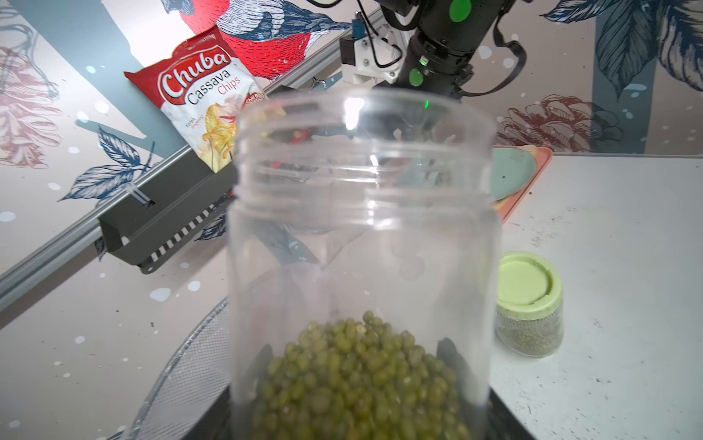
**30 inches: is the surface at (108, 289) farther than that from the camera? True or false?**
false

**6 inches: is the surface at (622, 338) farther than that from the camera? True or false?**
true

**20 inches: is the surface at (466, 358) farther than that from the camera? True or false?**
false

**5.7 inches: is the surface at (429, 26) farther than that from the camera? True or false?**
true

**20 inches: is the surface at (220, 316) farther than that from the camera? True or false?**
false

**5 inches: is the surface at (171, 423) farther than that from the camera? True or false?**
true

